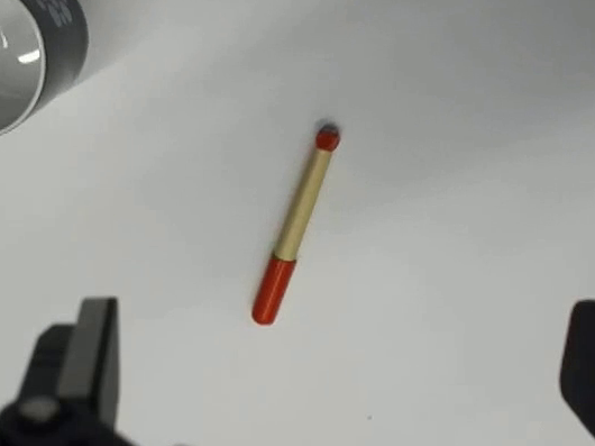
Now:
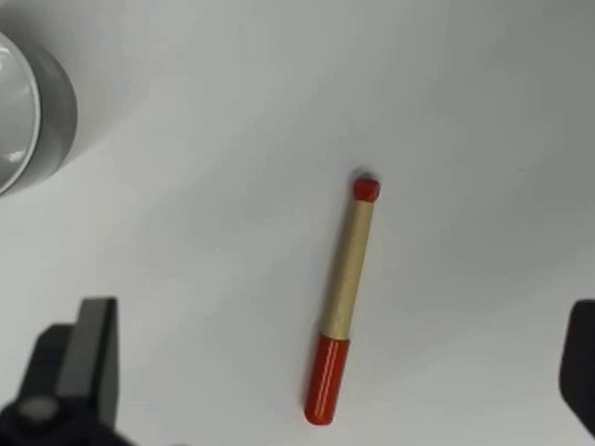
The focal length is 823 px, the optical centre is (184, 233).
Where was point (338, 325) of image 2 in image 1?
[287, 248]
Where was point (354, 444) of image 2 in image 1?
[293, 346]
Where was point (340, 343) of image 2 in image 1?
[287, 263]
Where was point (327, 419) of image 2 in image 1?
[269, 320]
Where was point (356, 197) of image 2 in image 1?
[317, 145]
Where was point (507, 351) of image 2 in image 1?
[428, 285]
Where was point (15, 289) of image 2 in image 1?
[24, 186]
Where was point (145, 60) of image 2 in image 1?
[148, 4]
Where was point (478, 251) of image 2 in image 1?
[416, 201]
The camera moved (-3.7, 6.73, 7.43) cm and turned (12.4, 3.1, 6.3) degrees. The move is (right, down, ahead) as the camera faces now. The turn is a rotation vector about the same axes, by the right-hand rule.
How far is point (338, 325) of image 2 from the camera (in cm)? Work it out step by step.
Same point in image 1: (287, 248)
Lens distortion: small
With the camera's turn undone = (287, 248) rotated by (-12.4, -3.1, -6.3) degrees = (255, 419)
Parallax in y = 419 - 325 = 94 px
Pixels from centre = 419 - 233 = 186 px
Depth = (focal length · move down - pixels from centre · move ahead) / parallax = (823 · 6.73 - 186 · 7.43) / 94 = (5538.79 - 1381.98) / 94 = 4156.81 / 94 = 44.2 cm
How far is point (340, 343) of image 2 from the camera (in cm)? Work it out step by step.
Same point in image 1: (287, 263)
Lens distortion: small
With the camera's turn undone = (287, 263) rotated by (-12.4, -3.1, -6.3) degrees = (257, 435)
Parallax in y = 435 - 343 = 92 px
Pixels from centre = 435 - 233 = 202 px
Depth = (focal length · move down - pixels from centre · move ahead) / parallax = (823 · 6.73 - 202 · 7.43) / 92 = (5538.79 - 1500.86) / 92 = 4037.93 / 92 = 43.9 cm
